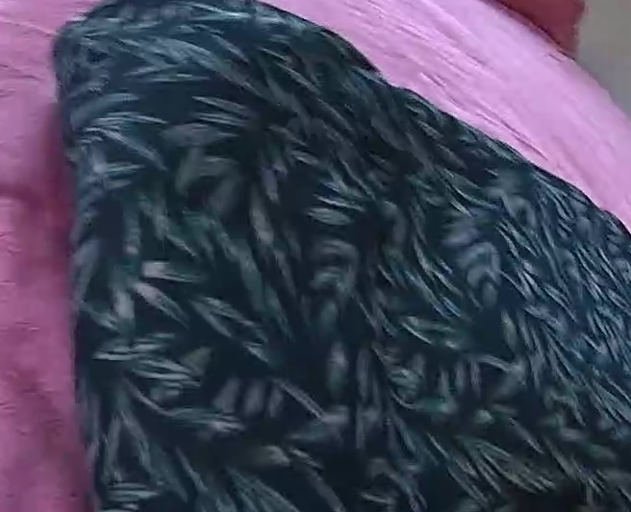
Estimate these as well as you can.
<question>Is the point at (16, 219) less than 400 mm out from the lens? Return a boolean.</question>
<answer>true</answer>
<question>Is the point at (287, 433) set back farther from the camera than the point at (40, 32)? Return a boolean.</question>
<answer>false</answer>
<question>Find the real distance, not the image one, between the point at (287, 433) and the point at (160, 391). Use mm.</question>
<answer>approximately 24 mm</answer>
